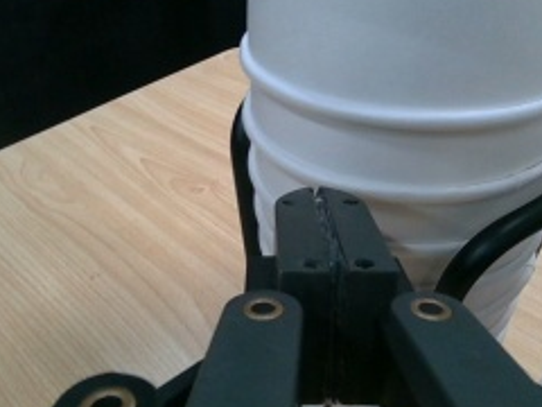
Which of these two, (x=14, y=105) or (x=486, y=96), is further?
(x=14, y=105)

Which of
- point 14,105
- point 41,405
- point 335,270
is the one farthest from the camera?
point 14,105

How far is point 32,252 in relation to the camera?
29.3 cm

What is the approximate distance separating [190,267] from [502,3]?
22.0 centimetres

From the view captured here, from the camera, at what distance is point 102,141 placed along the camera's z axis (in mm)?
386

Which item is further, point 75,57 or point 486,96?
point 75,57

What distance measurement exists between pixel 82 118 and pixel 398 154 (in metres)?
0.383

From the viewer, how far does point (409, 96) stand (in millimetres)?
80

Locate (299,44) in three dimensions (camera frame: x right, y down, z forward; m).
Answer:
(0.005, -0.027, 0.083)

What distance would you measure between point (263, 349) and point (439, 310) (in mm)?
28

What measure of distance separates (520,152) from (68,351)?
22.0 cm

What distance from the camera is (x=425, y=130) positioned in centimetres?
8.2

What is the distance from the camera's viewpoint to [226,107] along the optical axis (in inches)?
16.40

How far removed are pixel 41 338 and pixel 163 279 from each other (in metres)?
0.066

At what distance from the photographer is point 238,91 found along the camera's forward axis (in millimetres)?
438

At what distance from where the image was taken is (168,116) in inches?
16.12

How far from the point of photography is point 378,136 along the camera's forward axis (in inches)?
3.33

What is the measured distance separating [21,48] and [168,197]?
0.908 meters

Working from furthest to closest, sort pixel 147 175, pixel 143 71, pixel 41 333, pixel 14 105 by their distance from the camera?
pixel 143 71 → pixel 14 105 → pixel 147 175 → pixel 41 333

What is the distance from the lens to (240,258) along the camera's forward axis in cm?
27.7

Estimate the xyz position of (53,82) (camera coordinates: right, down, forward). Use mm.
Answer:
(-497, -275, 1116)

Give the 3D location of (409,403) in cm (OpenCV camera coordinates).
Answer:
(2.0, 2.8, 6.9)

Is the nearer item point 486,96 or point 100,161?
point 486,96
